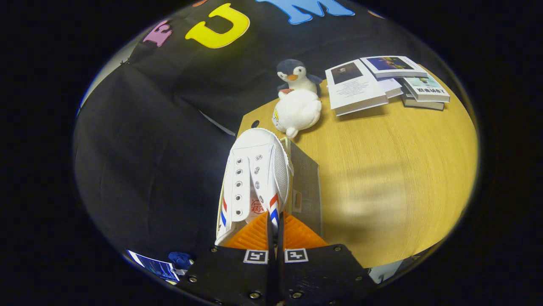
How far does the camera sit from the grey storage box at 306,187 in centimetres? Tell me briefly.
Close to 26.7 cm.
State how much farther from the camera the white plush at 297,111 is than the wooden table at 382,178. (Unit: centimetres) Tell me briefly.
It's 14.8 cm farther away.
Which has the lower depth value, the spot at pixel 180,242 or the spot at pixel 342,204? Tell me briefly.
Should be the spot at pixel 342,204.
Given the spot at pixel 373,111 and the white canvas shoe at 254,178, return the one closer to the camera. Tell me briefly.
The white canvas shoe at 254,178 is in front.
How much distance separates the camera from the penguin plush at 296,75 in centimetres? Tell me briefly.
I'd estimate 39.0 cm.
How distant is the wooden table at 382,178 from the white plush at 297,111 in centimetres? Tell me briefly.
Roughly 32.3 cm in a straight line.
